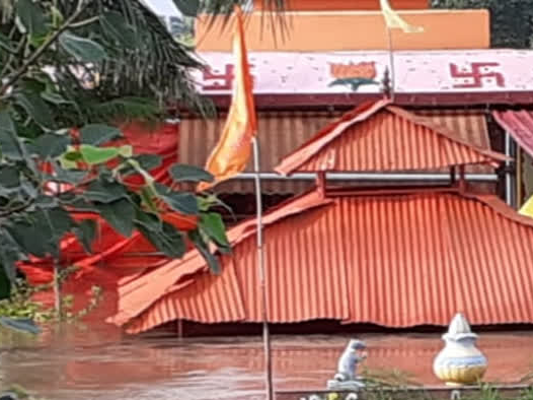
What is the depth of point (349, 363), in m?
13.60
